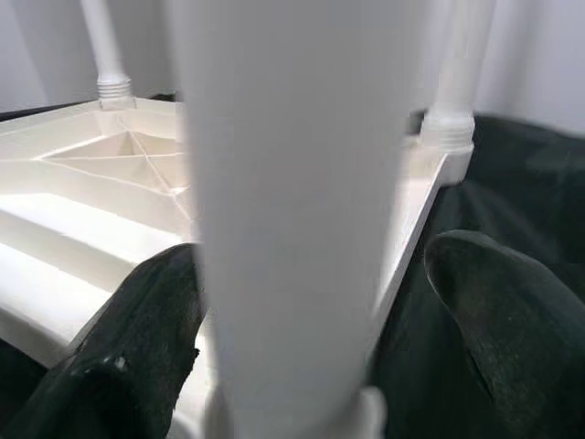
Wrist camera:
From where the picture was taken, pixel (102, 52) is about 0.49 meters away.
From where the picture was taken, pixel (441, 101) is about 0.30 meters away.
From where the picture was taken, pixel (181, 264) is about 0.08 meters away.
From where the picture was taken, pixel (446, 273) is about 0.09 meters away.
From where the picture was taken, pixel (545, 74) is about 0.39 meters away.
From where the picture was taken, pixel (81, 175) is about 0.29 meters away.
